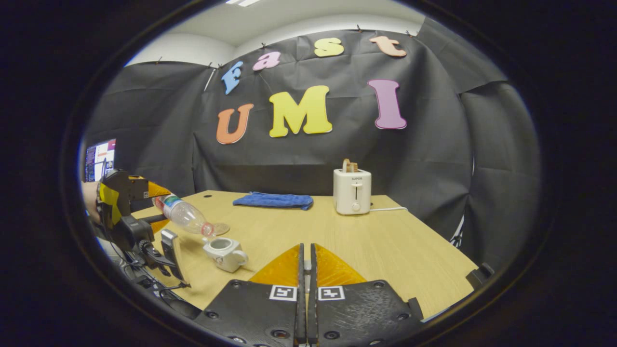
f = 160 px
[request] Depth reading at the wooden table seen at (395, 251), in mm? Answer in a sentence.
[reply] The scene depth at the wooden table seen at (395, 251) is 256 millimetres.
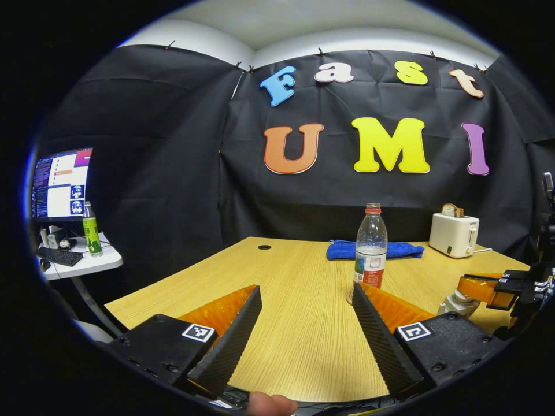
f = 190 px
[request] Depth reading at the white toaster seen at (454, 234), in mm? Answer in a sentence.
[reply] The scene depth at the white toaster seen at (454, 234) is 372 millimetres.
